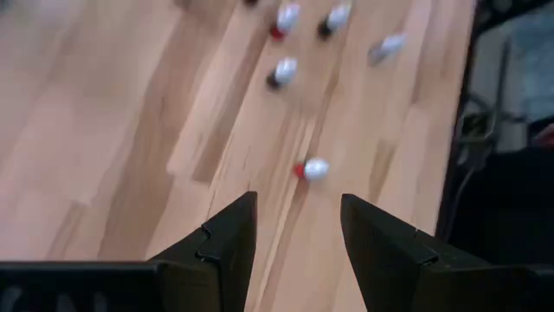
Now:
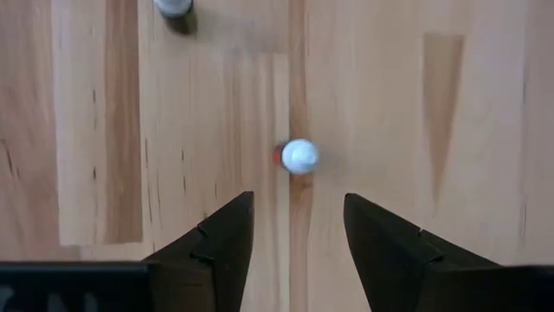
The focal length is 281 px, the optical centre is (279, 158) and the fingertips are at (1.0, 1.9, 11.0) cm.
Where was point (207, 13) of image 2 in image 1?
[288, 86]
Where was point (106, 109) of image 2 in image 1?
[220, 108]
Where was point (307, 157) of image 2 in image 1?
[321, 168]
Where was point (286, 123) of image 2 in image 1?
[306, 150]
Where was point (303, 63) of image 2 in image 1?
[323, 123]
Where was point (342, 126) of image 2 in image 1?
[331, 164]
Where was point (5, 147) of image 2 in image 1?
[162, 101]
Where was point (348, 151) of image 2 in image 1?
[330, 179]
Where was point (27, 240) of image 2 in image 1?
[150, 158]
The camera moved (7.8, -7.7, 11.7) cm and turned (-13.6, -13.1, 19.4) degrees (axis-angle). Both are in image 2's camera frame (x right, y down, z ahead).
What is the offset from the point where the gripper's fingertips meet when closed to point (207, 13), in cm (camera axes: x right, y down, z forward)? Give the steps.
Match in image 1: (288, 86)
Lens distortion: small
With the camera's turn undone = (288, 86) rotated by (13.6, 13.1, -19.4) degrees = (317, -3)
Shift in x = 317 - 207 = 110 px
Pixels from centre = 317 - 279 = 38 px
Depth = (focal length * move right - pixels from centre * move ahead) / shift = (281 * 7.8 - 38 * 11.7) / 110 = (2191.8 - 444.6) / 110 = 1747.2 / 110 = 15.9 cm
Right of the camera = (x - centre x) * depth / focal length = (207 - 279) * 15.9 / 281 = -4.1 cm
Down from the camera = (y - centre y) * depth / focal length = (13 - 158) * 15.9 / 281 = -8.2 cm
Offset = (right, down, depth) - fingertips = (-4.1, -8.2, 15.9) - (1.0, 1.9, 11.0) = (-5.1, -10.1, 4.9) cm
Would the fingertips close on that exact spot? no
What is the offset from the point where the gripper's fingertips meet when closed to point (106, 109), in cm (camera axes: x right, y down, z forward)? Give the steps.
Match in image 1: (220, 108)
Lens distortion: small
With the camera's turn undone = (220, 108) rotated by (13.6, 13.1, -19.4) degrees = (257, 51)
Shift in x = 257 - 106 = 151 px
Pixels from centre = 257 - 279 = -22 px
Depth = (focal length * move right - pixels from centre * move ahead) / shift = (281 * 7.8 - (-22) * 11.7) / 151 = (2191.8 - (-257.4)) / 151 = 2449.2 / 151 = 16.2 cm
Right of the camera = (x - centre x) * depth / focal length = (106 - 279) * 16.2 / 281 = -10.0 cm
Down from the camera = (y - centre y) * depth / focal length = (109 - 158) * 16.2 / 281 = -2.8 cm
Offset = (right, down, depth) - fingertips = (-10.0, -2.8, 16.2) - (1.0, 1.9, 11.0) = (-11.0, -4.7, 5.2) cm
Would the fingertips close on that exact spot? no
